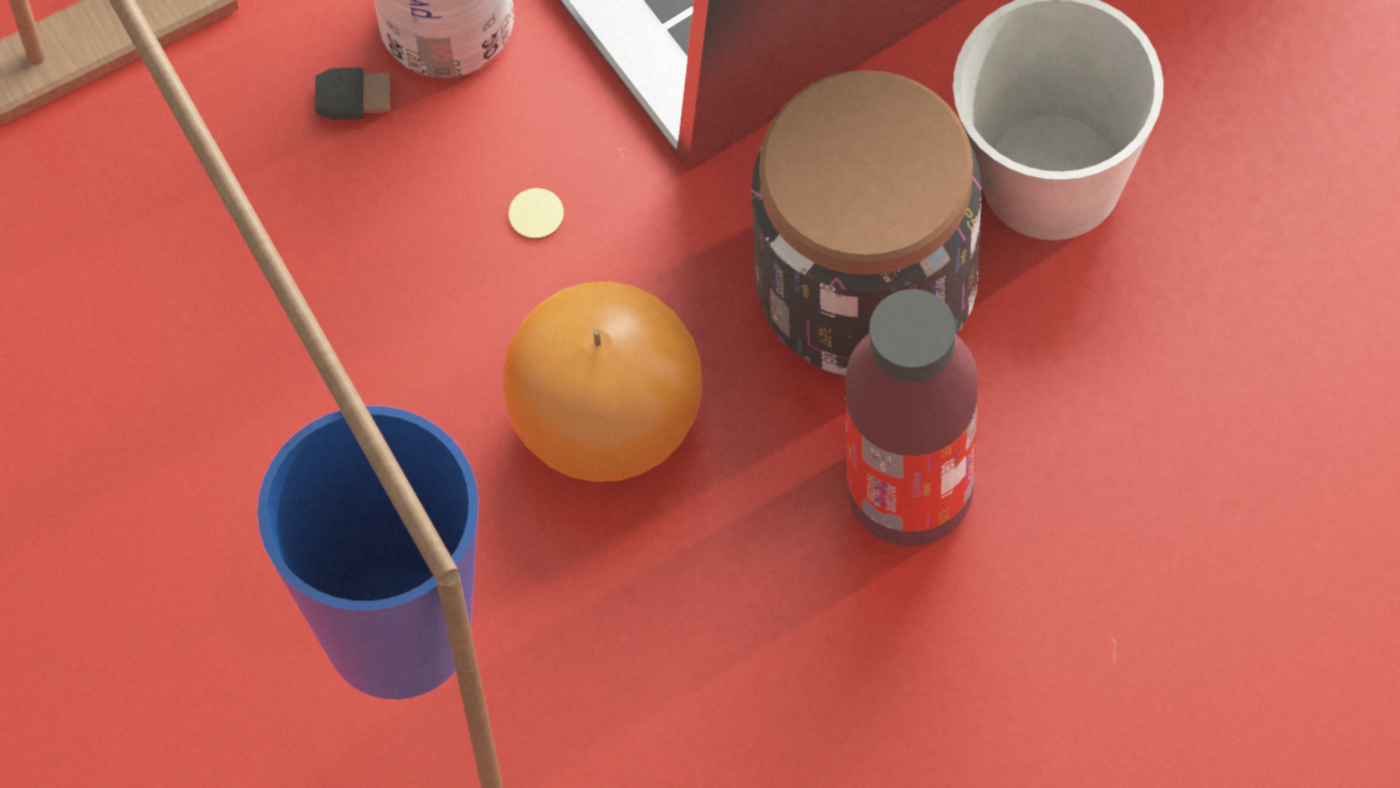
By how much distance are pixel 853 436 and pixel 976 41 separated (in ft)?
0.549

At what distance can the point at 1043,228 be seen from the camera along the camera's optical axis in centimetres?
194.4

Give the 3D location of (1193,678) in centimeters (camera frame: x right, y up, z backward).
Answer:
(18.2, -10.5, -188.3)

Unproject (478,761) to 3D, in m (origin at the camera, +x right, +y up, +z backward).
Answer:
(-0.072, -0.120, -1.666)

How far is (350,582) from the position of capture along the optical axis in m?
1.646

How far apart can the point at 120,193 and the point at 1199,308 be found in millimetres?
420

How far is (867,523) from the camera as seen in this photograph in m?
1.905

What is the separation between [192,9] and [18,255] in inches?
4.72

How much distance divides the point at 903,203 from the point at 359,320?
232 mm

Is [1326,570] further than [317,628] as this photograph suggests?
Yes

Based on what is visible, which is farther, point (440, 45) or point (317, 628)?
point (440, 45)

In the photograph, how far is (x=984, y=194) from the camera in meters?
1.966

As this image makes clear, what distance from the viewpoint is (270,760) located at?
6.175 feet

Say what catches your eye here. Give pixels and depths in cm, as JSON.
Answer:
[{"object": "bottle", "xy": [911, 422], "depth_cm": 181.0}, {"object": "cup", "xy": [1056, 111], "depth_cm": 197.3}]

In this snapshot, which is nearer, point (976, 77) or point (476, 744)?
point (476, 744)

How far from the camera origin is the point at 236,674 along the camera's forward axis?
1.896m

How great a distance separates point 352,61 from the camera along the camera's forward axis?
1999 millimetres

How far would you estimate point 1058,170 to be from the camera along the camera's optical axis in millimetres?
1965
